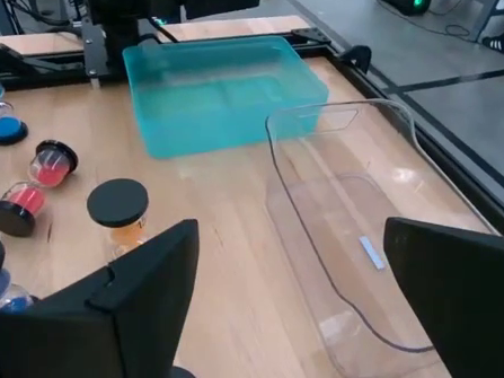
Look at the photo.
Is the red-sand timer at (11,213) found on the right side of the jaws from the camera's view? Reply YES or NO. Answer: NO
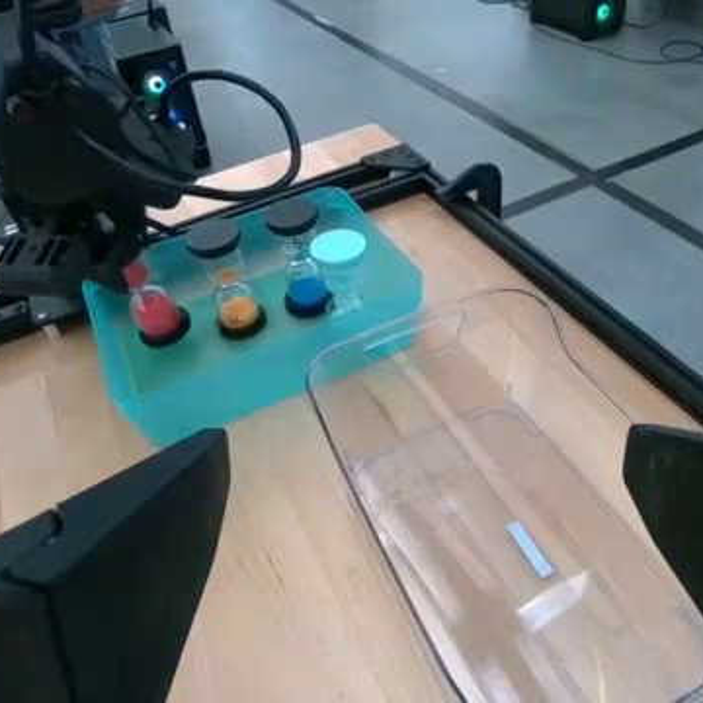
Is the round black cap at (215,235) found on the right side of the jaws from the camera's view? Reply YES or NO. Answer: NO
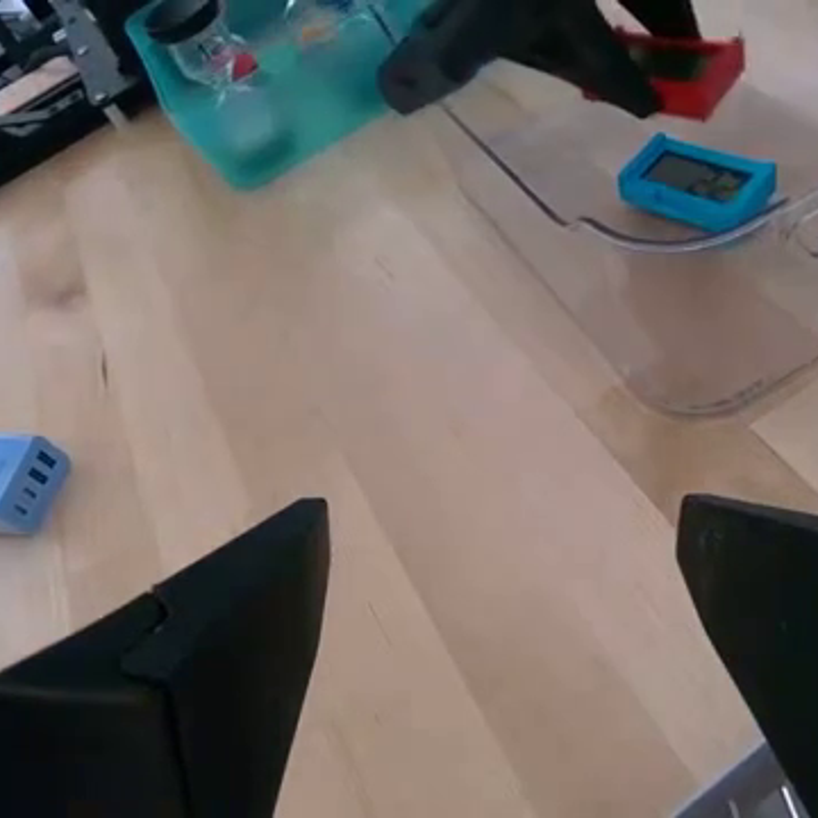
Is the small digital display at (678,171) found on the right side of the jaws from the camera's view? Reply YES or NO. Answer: YES
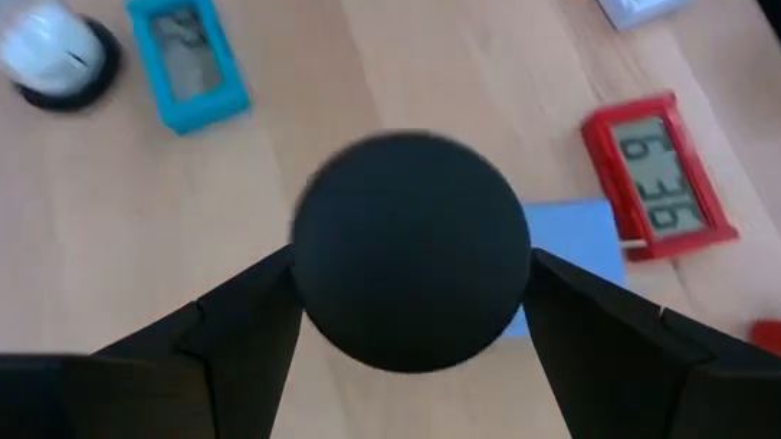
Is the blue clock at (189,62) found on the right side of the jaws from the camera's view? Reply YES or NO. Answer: NO
